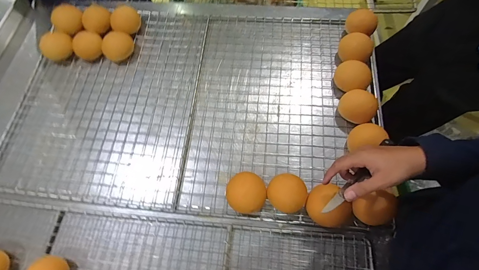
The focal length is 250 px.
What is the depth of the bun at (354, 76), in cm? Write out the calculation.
Opposite edges: (333, 77), (372, 77)
Physical size ≈ 9.0 cm
Size in pixels = 372 - 333 = 39 px
Distance = focal length · physical size / size in pixels = 250 · 9.0 / 39 = 57.7 cm
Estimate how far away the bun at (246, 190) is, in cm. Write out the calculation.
Opposite edges: (246, 171), (246, 214)
Physical size ≈ 8.6 cm
Size in pixels = 214 - 171 = 43 px
Distance = focal length · physical size / size in pixels = 250 · 8.6 / 43 = 50.0 cm
